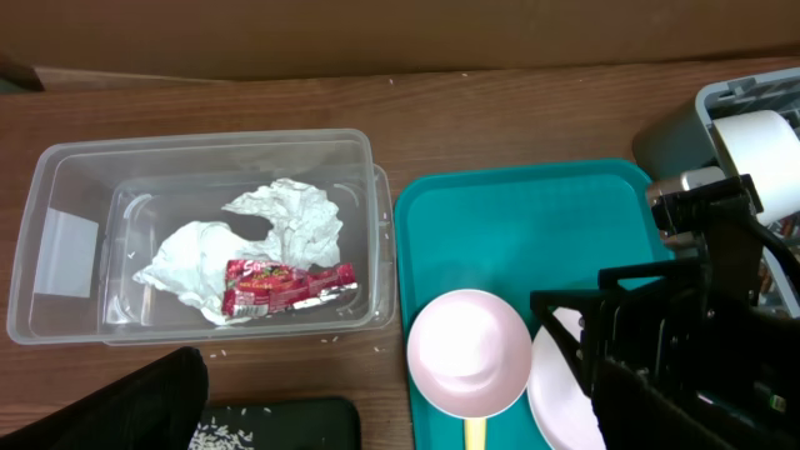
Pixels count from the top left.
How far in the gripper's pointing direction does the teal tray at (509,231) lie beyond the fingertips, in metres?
0.345 m or so.
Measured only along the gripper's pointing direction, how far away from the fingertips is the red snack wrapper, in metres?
Approx. 0.279 m.
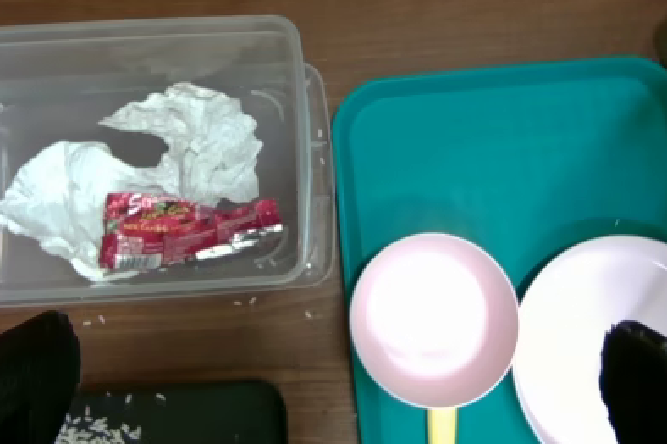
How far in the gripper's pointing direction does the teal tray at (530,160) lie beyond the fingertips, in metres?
0.343 m or so.
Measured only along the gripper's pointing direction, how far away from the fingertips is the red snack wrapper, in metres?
Approx. 0.280 m.
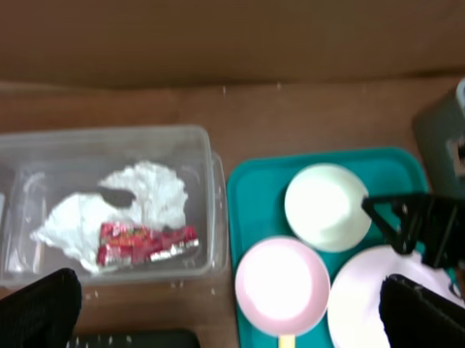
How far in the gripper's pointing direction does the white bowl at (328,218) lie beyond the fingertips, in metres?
0.320 m or so.
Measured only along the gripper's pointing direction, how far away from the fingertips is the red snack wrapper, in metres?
Approx. 0.270 m.
